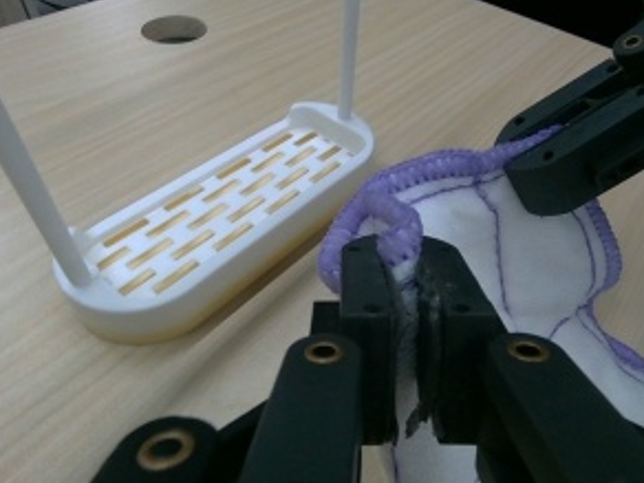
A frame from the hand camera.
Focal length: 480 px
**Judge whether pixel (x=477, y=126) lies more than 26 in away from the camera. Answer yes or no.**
no

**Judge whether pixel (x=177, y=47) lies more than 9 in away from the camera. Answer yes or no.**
yes

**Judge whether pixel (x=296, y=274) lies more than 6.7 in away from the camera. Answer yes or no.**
yes

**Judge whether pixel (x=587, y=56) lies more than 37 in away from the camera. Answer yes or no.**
no

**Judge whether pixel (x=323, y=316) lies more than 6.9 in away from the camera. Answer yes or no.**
no

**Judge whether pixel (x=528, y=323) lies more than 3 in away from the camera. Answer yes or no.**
yes

